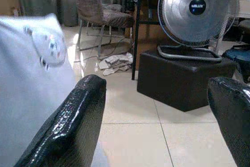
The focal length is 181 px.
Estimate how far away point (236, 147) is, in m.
0.076
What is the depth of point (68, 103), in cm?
6.7
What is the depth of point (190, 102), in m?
1.059
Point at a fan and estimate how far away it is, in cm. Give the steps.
Pixel: (198, 10)
Endpoints: (158, 10), (235, 16)
Size in the image = √((235 - 158)² + (16 - 10)²) = 77 px
Actual size ≈ 43.5 cm
Depth = focal length · actual size / size in the image = 181 · 43.5 / 77 = 102.3 cm
